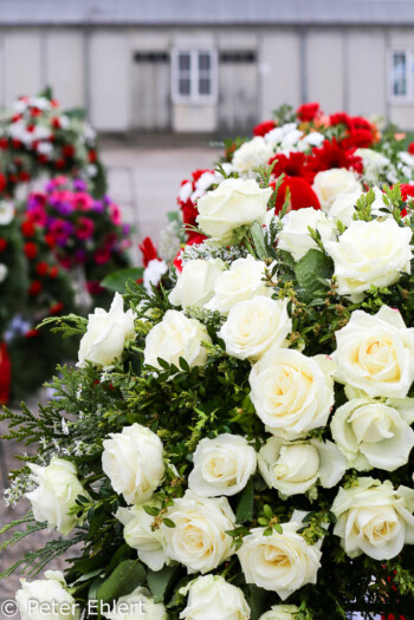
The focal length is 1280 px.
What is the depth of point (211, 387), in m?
1.297
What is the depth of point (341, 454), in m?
1.230
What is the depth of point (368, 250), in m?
1.264
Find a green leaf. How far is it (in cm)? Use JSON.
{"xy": [314, 272], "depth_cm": 130.0}
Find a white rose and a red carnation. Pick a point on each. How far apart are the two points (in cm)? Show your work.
White rose: pixel (291, 392), depth ≈ 121.0 cm
Red carnation: pixel (332, 158), depth ≈ 184.2 cm
Gap in the image plane ≈ 31.3 cm
Depth gap = 184.2 - 121.0 = 63.2 cm
Distance = sqrt(gap in the image plane^2 + depth gap^2) = sqrt(31.3^2 + 63.2^2) = 70.5 cm
